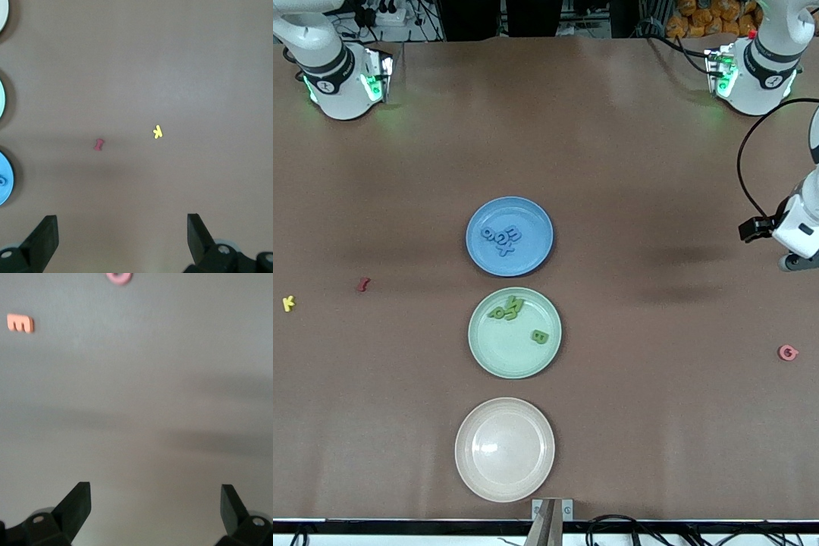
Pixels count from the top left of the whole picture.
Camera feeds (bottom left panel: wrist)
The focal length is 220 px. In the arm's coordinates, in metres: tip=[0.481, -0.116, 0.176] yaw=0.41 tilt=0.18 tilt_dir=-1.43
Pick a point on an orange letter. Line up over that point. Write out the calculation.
Orange letter: pixel (20, 323)
Going straight down, the gripper lands at: (168, 420)
Gap right in the picture ≈ -0.204 m
Gap up in the picture ≈ 0.146 m
Picture right, in the arm's axes = (cos(yaw), sin(yaw)) = (cos(0.41), sin(0.41)) = (0.917, 0.399)
Picture up, in the arm's axes = (-sin(yaw), cos(yaw)) = (-0.399, 0.917)
Move = gap right × picture right + gap up × picture up = -0.204 × (0.917, 0.399) + 0.146 × (-0.399, 0.917) = (-0.245, 0.052) m
Goal = tip + move = (0.481, -0.116) + (-0.245, 0.052) = (0.236, -0.064) m
Distance to move = √((-0.245)² + 0.052²) = 0.250 m
Already lined up (within 0.02 m)? 0.250 ≥ 0.02, so no
